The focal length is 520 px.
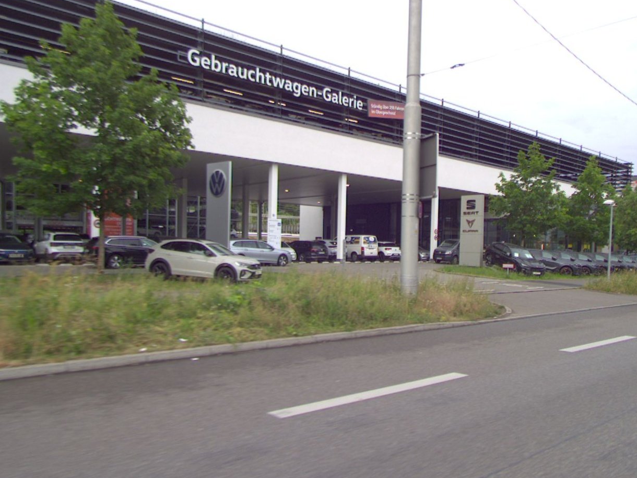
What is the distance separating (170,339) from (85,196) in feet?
32.0

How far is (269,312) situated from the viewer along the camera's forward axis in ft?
32.0

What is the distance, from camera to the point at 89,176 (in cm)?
1649

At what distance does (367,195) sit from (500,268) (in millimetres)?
23343

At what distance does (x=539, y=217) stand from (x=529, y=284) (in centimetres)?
1628

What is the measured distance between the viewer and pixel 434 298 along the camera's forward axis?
13382 millimetres

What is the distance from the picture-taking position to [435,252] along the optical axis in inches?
1605

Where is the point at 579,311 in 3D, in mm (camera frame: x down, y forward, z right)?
(2192, 16102, 8298)

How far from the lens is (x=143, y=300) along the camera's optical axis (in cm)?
969

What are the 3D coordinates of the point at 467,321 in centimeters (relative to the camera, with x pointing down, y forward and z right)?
(192, 1243, 363)

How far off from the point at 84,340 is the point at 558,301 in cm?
1564

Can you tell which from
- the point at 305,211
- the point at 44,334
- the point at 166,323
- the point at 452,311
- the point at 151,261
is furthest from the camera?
the point at 305,211

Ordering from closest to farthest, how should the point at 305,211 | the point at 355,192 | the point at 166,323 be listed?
the point at 166,323 < the point at 355,192 < the point at 305,211

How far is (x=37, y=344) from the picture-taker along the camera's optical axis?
723 centimetres

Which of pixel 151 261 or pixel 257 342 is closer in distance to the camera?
pixel 257 342

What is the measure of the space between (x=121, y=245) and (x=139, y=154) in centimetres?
745

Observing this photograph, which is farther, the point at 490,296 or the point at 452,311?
the point at 490,296

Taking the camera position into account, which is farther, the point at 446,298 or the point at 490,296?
the point at 490,296

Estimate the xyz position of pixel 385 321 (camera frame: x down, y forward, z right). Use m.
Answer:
(1.74, 11.27, 1.48)

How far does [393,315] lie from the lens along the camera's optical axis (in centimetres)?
1158

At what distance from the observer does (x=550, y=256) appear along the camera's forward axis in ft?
107

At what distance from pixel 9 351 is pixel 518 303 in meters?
14.2

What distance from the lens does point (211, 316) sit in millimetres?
9310
